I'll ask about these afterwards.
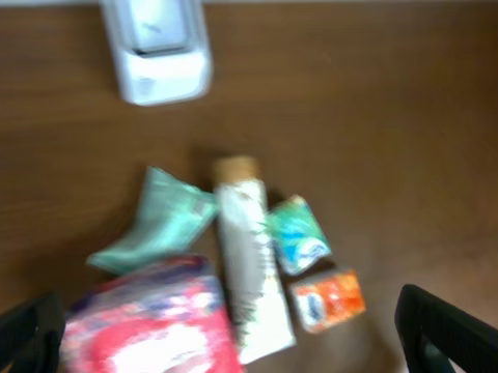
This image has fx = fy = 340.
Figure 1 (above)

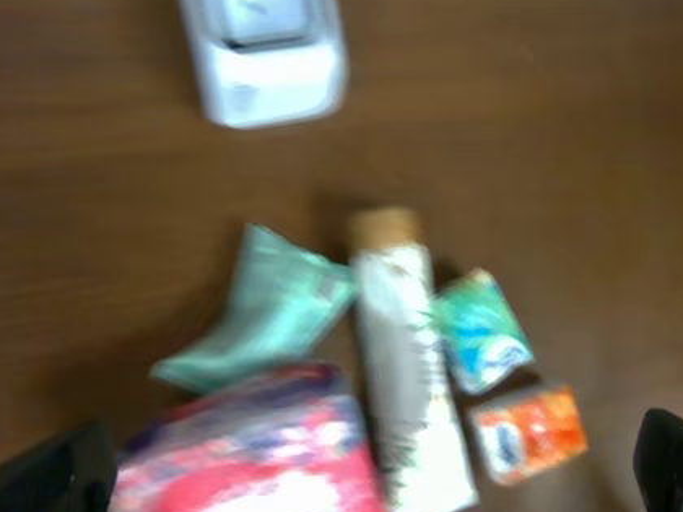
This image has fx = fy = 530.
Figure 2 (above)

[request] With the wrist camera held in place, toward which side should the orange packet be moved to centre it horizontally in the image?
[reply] Left.
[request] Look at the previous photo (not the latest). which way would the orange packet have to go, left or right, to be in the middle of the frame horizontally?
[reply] Left.
